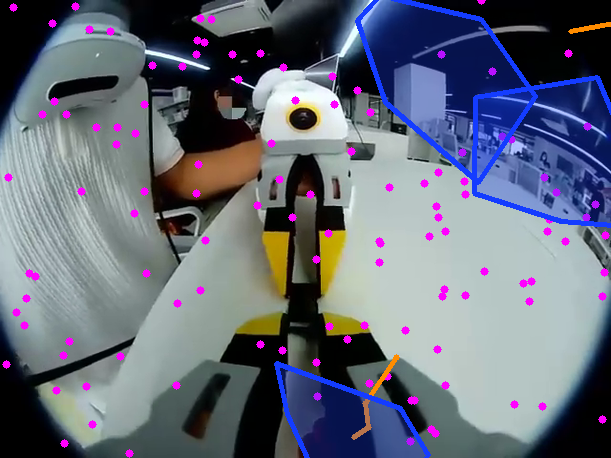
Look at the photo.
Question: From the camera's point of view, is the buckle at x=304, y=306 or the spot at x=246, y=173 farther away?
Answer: The spot at x=246, y=173 is further away.

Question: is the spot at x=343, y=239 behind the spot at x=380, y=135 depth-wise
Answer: no

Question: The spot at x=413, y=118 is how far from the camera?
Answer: It's about 350.6 centimetres away.

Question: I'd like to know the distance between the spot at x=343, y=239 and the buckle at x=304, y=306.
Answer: They're about 5.7 centimetres apart.

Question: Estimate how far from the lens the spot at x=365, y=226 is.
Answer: Close to 23.7 centimetres.

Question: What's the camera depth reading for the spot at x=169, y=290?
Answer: It's about 14.2 centimetres away.

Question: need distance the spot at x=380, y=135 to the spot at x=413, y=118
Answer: I'd say 278.0 centimetres.

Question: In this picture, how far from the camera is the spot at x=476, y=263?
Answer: It's about 17.2 centimetres away.

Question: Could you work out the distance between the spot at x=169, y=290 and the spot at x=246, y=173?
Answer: Estimated: 24.1 centimetres.

